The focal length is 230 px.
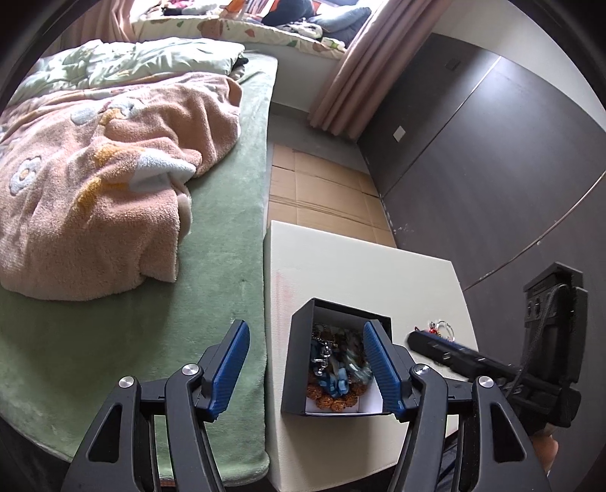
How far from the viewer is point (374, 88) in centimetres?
121.6

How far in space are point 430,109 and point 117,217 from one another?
1446mm

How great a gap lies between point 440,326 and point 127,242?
0.483 meters

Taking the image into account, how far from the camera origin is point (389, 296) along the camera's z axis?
0.357 m

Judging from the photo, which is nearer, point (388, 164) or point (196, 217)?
point (196, 217)

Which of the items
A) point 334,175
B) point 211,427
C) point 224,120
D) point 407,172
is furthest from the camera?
point 334,175

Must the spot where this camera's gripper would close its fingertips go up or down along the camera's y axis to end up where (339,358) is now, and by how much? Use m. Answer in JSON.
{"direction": "down", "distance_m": 0.073}

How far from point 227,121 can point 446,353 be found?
461 mm

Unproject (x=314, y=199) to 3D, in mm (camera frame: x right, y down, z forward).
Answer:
(51, -310, 1110)

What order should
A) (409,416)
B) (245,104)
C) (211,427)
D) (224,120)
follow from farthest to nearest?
(245,104), (224,120), (211,427), (409,416)

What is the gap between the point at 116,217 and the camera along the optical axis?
158mm

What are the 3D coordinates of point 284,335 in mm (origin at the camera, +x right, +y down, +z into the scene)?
(-23, 83, 257)

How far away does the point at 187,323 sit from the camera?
0.220 metres

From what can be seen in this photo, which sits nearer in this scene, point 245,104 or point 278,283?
point 278,283

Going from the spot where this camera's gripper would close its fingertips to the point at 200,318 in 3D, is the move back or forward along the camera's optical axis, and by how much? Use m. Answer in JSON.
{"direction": "forward", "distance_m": 0.099}

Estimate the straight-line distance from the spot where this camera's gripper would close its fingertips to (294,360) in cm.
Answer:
11.0

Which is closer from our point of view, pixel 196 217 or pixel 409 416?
pixel 409 416

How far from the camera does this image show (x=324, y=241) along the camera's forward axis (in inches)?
14.17

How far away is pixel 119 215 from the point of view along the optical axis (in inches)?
6.31

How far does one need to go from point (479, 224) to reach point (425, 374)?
3.055 feet

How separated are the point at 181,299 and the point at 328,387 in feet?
0.604

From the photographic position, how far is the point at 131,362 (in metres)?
0.173

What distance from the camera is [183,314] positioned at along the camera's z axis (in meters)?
0.223

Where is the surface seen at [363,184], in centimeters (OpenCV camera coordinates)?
(37.2, -49.8, 137.7)

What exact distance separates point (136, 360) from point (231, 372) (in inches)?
6.89

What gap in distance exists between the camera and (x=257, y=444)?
7.16 inches

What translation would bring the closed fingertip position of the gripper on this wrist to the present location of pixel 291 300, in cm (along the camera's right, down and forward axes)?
(-1.6, 1.1, 15.4)
